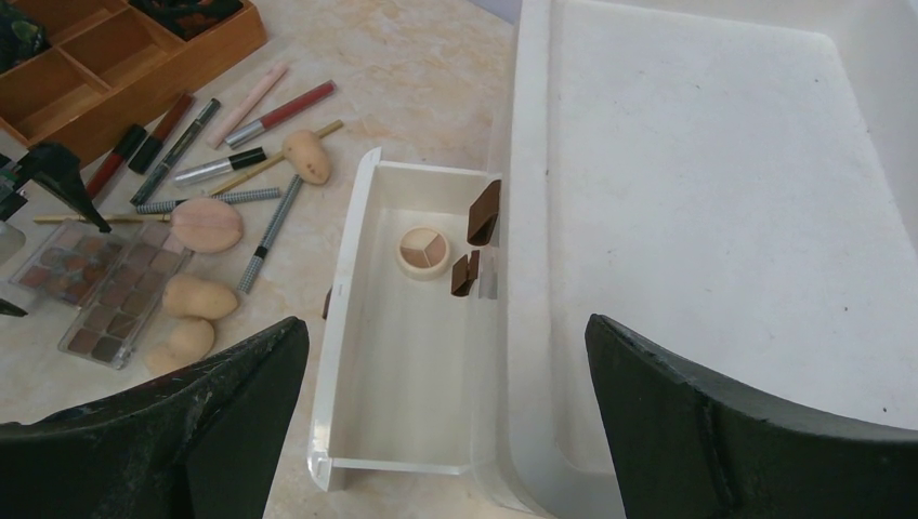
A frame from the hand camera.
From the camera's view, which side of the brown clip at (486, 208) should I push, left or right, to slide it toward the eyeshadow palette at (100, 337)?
Right.
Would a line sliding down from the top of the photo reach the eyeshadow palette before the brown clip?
No.
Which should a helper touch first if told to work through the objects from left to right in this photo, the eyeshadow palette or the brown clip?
The eyeshadow palette.
